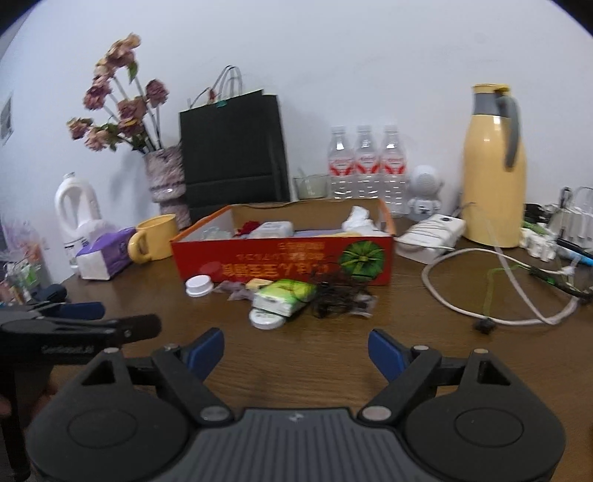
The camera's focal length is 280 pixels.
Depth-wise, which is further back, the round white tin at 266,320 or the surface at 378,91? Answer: The surface at 378,91.
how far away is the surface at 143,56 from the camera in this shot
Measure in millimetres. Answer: 604 mm.
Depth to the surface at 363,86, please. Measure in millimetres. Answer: 551 mm.
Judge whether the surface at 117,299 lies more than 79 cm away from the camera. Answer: Nope.
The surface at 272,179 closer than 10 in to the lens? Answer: Nope.
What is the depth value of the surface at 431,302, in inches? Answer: 12.2 in.
